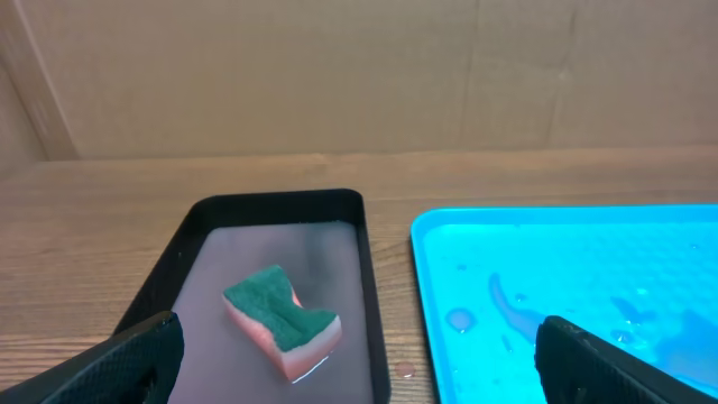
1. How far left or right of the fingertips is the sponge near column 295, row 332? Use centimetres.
5 left
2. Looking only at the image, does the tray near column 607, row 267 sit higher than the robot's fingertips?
yes
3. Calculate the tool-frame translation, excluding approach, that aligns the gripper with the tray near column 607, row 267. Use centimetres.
24 right, then 14 down
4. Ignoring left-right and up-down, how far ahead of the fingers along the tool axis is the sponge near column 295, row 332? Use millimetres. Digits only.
123
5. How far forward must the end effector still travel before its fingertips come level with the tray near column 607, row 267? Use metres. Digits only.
0.21
